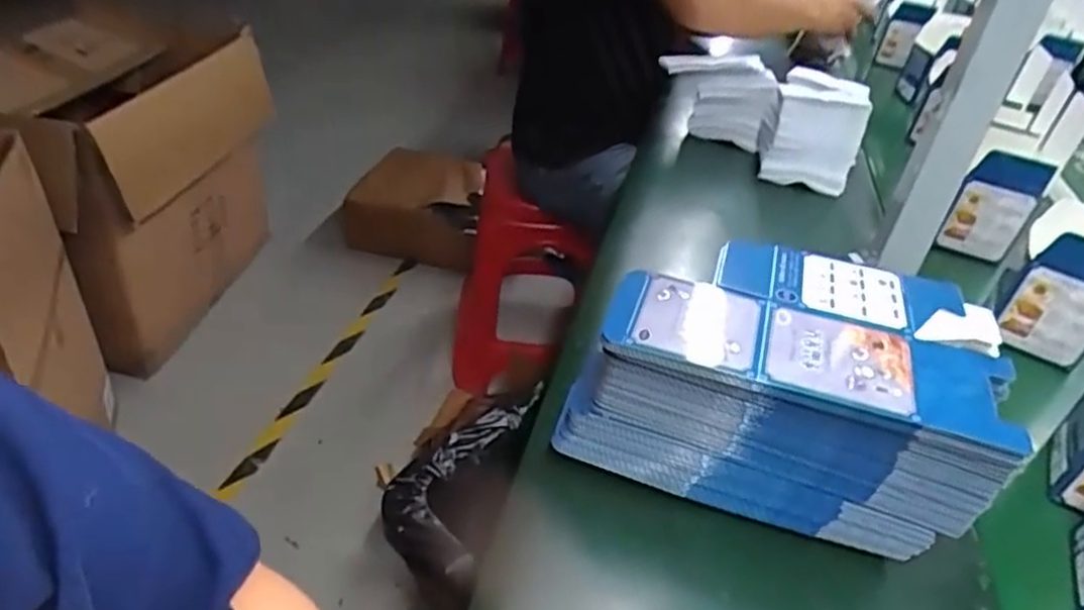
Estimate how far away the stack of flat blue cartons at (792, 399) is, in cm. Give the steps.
Endpoints: (600, 329), (1030, 454)
Actual span ≈ 31.7 cm
Span in the image = sqrt((1030 - 600)^2 + (454 - 329)^2) = 448 px
Focal length ≈ 710 px
Distance = focal length * actual span / span in the image = 710 * 31.7 / 448 = 50.2 cm
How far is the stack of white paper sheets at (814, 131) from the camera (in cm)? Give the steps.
Endpoints: (821, 71), (784, 185)
Actual span ≈ 15.3 cm
Span in the image = sqrt((821 - 784)^2 + (185 - 71)^2) = 120 px
Distance = focal length * actual span / span in the image = 710 * 15.3 / 120 = 90.5 cm
